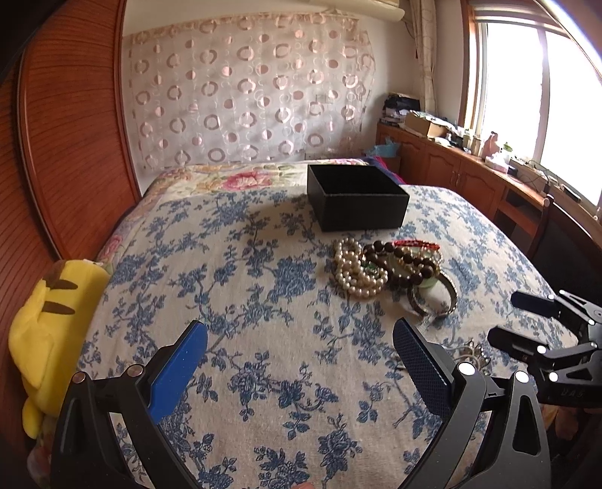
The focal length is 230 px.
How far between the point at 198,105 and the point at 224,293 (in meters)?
2.067

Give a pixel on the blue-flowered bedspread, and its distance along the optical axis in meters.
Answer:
(244, 301), 0.225 meters

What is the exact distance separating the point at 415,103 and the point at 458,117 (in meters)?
0.454

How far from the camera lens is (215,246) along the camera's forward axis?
0.290 metres

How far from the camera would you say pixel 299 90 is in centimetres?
169.3

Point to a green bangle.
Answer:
(429, 280)

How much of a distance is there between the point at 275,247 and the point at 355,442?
0.233 m

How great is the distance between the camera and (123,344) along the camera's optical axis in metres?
0.169

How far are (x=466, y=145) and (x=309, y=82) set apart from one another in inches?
57.21

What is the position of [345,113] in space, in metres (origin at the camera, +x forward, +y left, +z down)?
(1.877, -0.431, -1.363)

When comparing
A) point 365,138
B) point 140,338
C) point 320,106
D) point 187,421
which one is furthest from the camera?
point 365,138

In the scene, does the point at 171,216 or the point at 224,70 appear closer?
the point at 171,216

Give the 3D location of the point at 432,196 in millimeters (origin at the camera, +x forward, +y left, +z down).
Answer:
(440, -292, -132)

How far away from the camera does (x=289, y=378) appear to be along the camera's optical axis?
0.165 m

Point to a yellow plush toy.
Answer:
(49, 319)

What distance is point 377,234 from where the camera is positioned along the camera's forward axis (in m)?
0.318

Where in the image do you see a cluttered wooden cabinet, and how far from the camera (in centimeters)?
(451, 169), 128.9 centimeters

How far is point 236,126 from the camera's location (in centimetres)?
179.0

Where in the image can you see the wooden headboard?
(67,132)

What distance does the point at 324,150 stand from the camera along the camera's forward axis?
6.849 feet

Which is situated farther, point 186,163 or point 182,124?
point 186,163

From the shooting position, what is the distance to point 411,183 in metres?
1.758

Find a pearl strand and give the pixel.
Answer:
[357,270]
